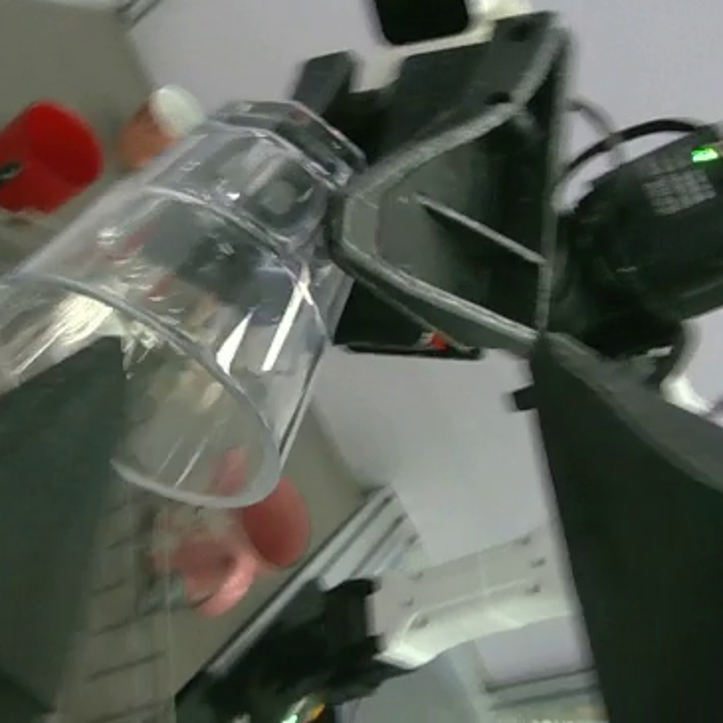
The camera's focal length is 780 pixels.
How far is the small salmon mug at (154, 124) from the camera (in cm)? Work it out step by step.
Physical span ≈ 10.3 cm
Edges: (119, 153), (190, 96)
Span in pixels = √((190 - 119)² + (153 - 96)²) = 91 px
Distance from the camera = focal length · physical span / span in pixels = 780 · 10.3 / 91 = 88.3 cm
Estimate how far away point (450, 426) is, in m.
0.96
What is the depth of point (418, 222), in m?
0.19
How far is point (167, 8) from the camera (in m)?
1.05
